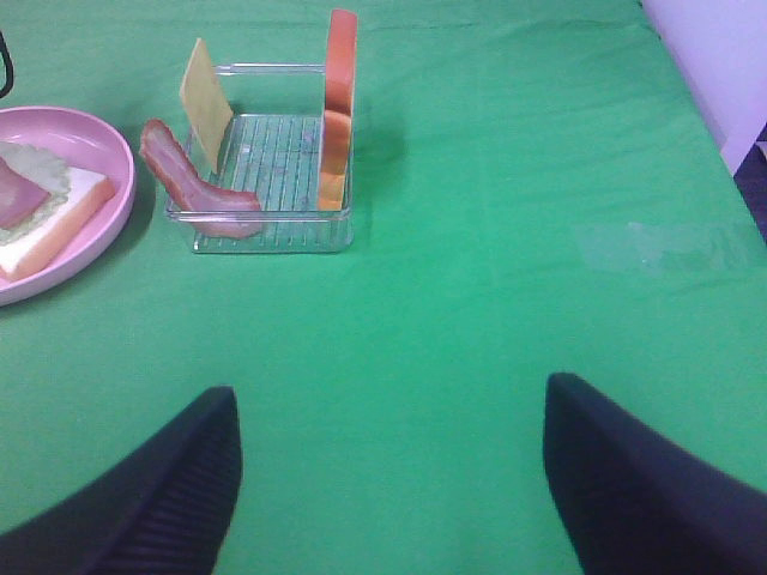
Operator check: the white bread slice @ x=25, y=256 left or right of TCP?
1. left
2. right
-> 1.
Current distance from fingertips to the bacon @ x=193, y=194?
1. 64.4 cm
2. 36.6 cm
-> 2.
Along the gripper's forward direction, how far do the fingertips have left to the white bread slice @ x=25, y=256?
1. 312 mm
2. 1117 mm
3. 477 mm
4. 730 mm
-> 1.
